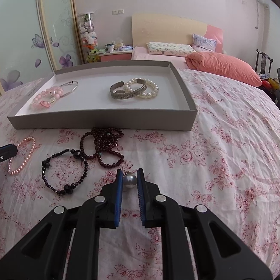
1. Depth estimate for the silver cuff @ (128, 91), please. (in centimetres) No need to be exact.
22cm.
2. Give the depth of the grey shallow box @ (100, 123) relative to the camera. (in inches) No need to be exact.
6in, roughly.
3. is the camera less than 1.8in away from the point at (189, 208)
no
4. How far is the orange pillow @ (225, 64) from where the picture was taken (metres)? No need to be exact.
Maybe 0.80m.
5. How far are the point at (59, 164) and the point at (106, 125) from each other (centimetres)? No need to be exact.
About 8cm, straight-line.
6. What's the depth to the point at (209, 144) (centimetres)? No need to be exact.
Looks like 16cm.
